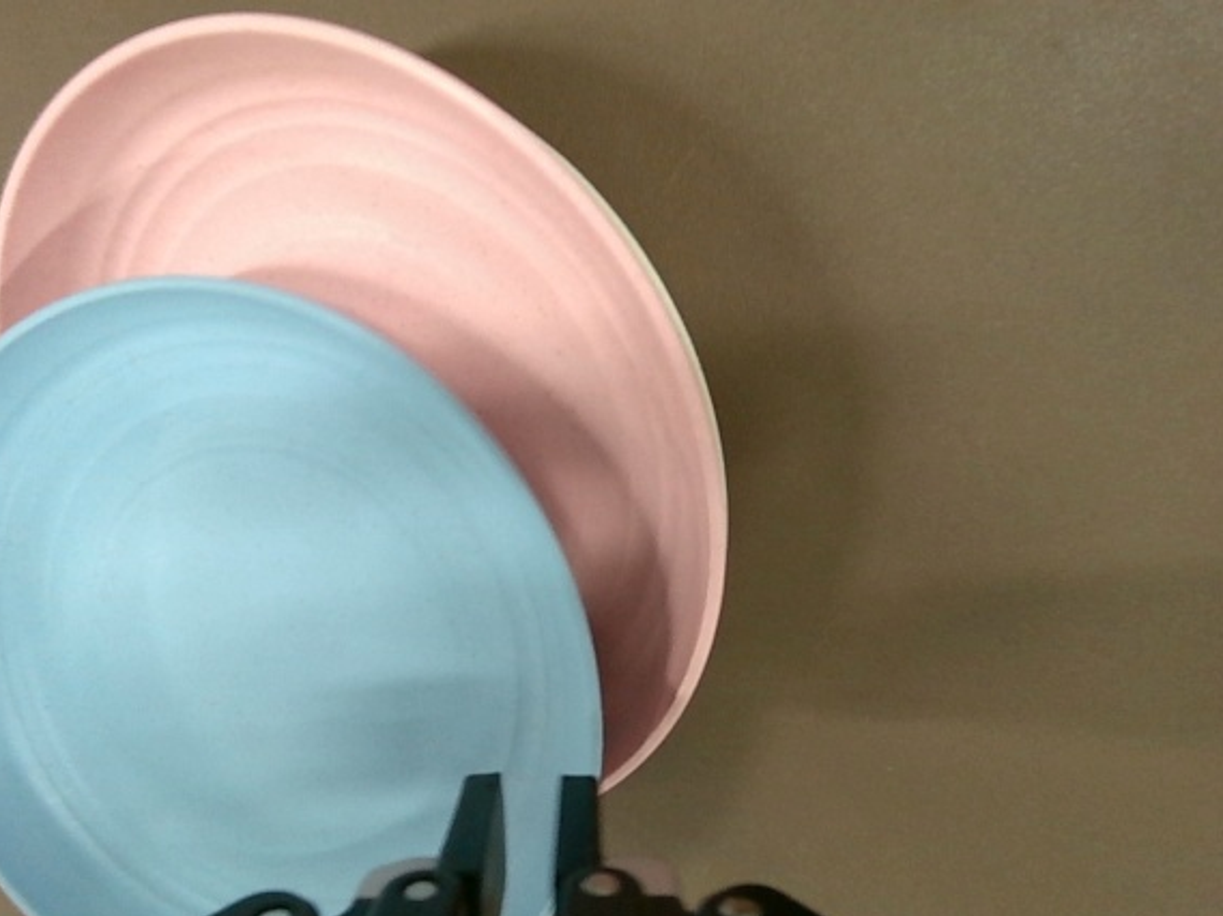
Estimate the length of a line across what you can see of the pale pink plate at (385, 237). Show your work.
Actual size: about 16.8 cm
Opposite edges: (65, 89), (724, 576)
Apparent size = sqrt((724 - 65)^2 + (576 - 89)^2) = 819 px
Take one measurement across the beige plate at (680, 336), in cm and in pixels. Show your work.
Actual size: about 16.8 cm
Opposite edges: (65, 89), (724, 576)
Apparent size = sqrt((724 - 65)^2 + (576 - 89)^2) = 819 px
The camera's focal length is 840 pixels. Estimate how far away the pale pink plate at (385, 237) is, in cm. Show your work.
Depth = focal length * actual size / apparent size = 840 * 16.8 / 819 = 17.2 cm
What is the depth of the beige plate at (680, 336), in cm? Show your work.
Depth = focal length * actual size / apparent size = 840 * 16.8 / 819 = 17.2 cm
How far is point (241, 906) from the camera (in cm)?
11.0
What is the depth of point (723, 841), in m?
0.23
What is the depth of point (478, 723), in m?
0.19
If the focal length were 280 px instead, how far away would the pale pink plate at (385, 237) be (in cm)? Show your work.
Depth = focal length * actual size / apparent size = 280 * 16.8 / 819 = 5.7 cm
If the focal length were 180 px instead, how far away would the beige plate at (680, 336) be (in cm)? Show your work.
Depth = focal length * actual size / apparent size = 180 * 16.8 / 819 = 3.7 cm
